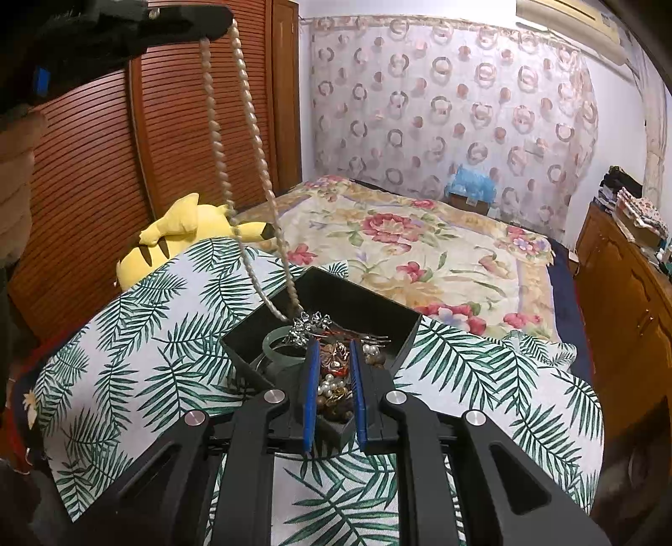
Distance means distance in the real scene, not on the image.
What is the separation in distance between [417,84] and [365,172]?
0.888m

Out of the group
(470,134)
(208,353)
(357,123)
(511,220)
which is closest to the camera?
(208,353)

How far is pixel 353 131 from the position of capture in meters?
1.867

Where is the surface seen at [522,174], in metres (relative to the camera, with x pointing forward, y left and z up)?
(1.374, -1.349, 0.782)

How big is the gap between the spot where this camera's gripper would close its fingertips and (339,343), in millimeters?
109

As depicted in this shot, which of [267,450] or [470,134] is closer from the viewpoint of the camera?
[267,450]

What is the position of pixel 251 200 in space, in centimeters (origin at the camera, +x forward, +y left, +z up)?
(123.6, 42.3, 42.7)

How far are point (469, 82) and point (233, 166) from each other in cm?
165.8

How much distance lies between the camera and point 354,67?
151.1 cm

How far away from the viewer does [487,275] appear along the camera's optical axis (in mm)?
804

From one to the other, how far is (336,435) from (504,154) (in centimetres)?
201.5

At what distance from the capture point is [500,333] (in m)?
0.583

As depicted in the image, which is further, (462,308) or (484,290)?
(484,290)

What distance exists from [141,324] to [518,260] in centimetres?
121.7

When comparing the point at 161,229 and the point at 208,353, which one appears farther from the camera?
the point at 161,229

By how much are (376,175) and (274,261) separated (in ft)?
6.214

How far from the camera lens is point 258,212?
1.041 metres

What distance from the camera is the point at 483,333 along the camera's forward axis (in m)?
0.584

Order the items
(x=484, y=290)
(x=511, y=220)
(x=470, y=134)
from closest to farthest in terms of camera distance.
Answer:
(x=484, y=290), (x=470, y=134), (x=511, y=220)

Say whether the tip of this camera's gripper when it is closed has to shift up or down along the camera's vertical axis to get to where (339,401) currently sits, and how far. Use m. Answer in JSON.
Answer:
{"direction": "down", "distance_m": 0.061}

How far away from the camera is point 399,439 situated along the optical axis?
65 millimetres

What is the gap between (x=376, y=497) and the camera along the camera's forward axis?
0.483 feet

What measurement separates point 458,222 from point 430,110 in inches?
41.49

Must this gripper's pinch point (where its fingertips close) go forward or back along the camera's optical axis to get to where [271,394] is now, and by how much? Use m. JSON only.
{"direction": "back", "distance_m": 0.051}

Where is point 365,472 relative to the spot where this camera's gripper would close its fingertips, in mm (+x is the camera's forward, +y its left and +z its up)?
(36, -24, -113)

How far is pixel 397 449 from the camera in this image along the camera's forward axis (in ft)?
0.214

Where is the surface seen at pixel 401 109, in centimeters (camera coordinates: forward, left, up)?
(158.1, -50.4, 130.8)
